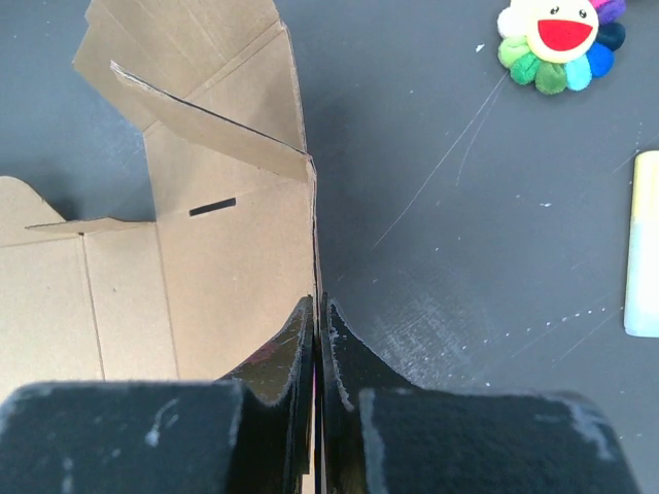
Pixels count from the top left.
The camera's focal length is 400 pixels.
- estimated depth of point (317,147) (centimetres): 28.1
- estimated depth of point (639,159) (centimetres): 25.2
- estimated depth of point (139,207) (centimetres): 29.8
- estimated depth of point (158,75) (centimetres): 23.0
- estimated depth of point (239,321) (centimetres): 24.1
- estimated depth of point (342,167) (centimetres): 28.0
